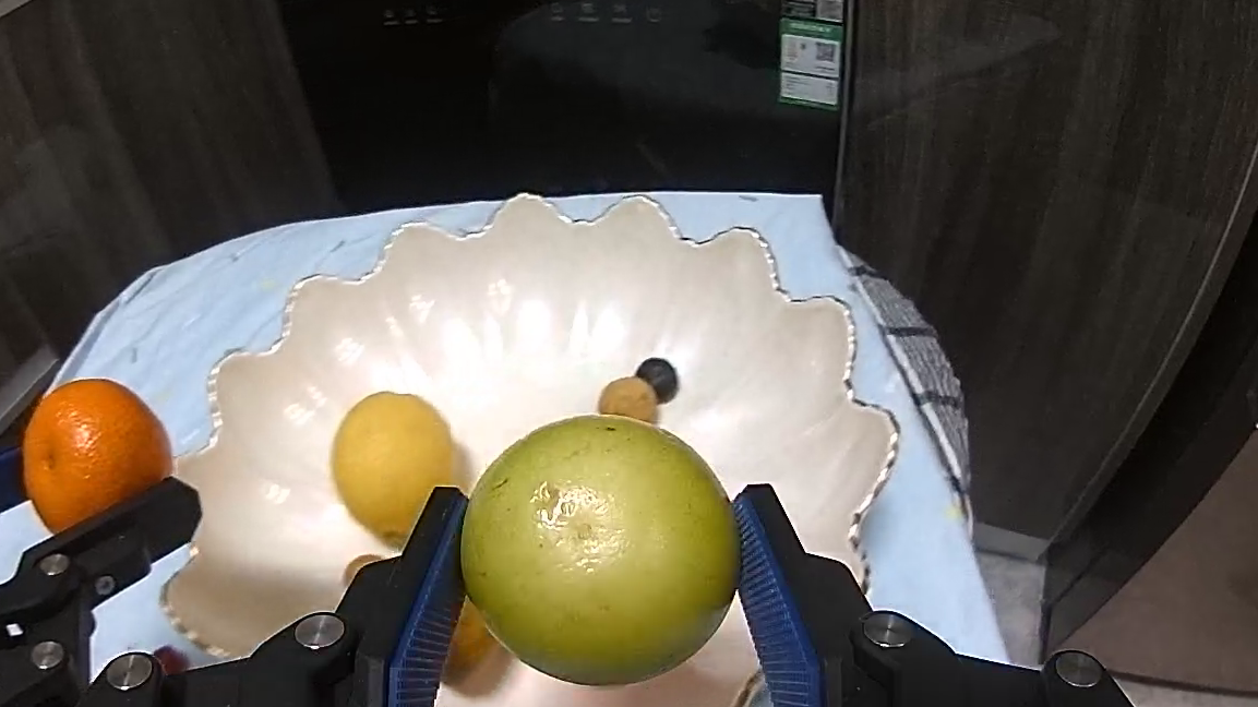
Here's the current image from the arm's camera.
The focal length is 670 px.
1. If the yellow lemon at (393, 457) were exchanged with the green citrus fruit at (599, 536), would the yellow lemon have to travel rightward in the camera's view?
A. no
B. yes
B.
2. As a shutter curtain closes across the frame starting from the left, which is hidden last, the green citrus fruit at (599, 536) or the yellow lemon?
A. the green citrus fruit
B. the yellow lemon
A.
3. At a constant speed, which of the yellow lemon or the green citrus fruit at (599, 536) would the camera reach sooner if heading straight for it?
A. the yellow lemon
B. the green citrus fruit
B.
4. If you set aside whichever of the green citrus fruit at (599, 536) and the yellow lemon is farther from the camera, is the green citrus fruit at (599, 536) what remains?
A. no
B. yes
B.
